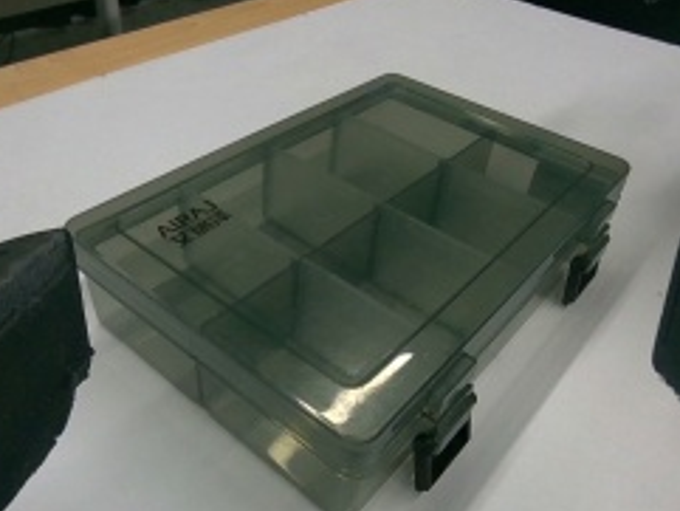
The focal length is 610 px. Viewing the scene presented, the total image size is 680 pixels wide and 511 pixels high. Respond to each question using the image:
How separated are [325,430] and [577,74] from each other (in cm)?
41.9

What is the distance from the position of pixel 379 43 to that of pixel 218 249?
1.094ft

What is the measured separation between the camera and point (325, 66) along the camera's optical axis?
0.446 metres

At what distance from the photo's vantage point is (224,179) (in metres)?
0.254

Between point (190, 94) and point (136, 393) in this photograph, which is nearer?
point (136, 393)

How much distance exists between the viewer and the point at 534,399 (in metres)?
0.225

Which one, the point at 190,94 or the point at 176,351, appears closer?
the point at 176,351

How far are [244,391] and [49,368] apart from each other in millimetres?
101

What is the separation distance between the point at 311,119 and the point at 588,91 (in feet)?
0.872

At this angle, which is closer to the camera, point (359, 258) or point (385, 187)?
point (359, 258)

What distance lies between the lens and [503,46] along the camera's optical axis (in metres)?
0.511

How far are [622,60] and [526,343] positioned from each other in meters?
0.369

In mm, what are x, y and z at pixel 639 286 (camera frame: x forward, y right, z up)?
(284, 138, -15)

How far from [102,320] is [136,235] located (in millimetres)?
45

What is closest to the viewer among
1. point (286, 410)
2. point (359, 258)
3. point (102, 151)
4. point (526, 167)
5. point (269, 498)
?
point (286, 410)

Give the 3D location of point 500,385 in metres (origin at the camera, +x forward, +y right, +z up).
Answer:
(0.229, 0.060, -0.049)

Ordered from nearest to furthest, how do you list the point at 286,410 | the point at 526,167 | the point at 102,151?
the point at 286,410 < the point at 526,167 < the point at 102,151

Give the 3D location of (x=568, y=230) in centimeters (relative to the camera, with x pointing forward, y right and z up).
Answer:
(22.9, 8.5, 0.9)

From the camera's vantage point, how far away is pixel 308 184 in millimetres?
259

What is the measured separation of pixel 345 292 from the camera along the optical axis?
0.195 m

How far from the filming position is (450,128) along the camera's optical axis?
0.997 ft

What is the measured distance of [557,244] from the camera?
0.221m

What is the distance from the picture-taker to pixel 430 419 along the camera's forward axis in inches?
6.77
